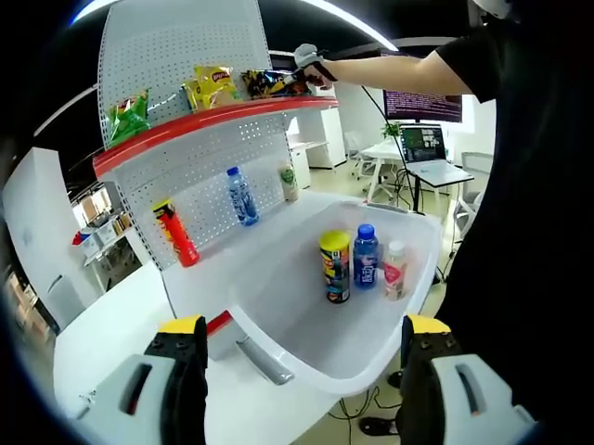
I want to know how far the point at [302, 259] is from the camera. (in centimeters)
47.2 cm

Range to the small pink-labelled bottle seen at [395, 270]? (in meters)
0.422 m

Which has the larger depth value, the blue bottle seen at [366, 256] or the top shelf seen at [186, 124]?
the blue bottle

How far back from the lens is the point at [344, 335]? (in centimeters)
42.5 cm

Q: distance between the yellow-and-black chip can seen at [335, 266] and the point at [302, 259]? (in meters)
0.085 m

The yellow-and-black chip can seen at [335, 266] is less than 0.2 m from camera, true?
no

